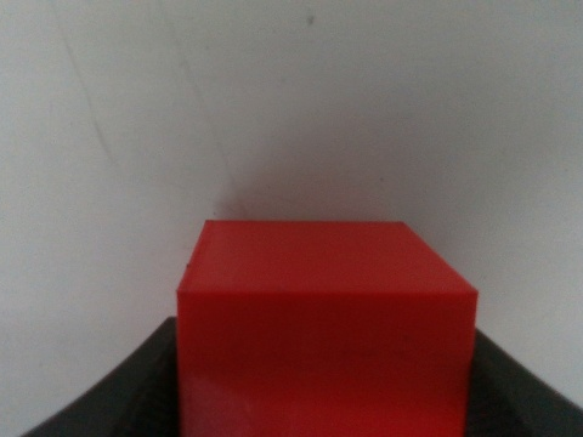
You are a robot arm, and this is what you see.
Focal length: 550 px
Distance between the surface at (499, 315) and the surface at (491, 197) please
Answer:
3.3 cm
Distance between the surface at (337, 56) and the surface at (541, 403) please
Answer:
8.8 cm
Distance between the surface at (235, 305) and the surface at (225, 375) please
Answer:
1.3 cm
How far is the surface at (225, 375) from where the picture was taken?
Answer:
9.4 cm
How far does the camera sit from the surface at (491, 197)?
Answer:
14.4 cm
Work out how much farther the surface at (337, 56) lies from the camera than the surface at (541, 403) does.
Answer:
4.9 cm
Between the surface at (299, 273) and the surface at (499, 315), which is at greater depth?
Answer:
the surface at (499, 315)
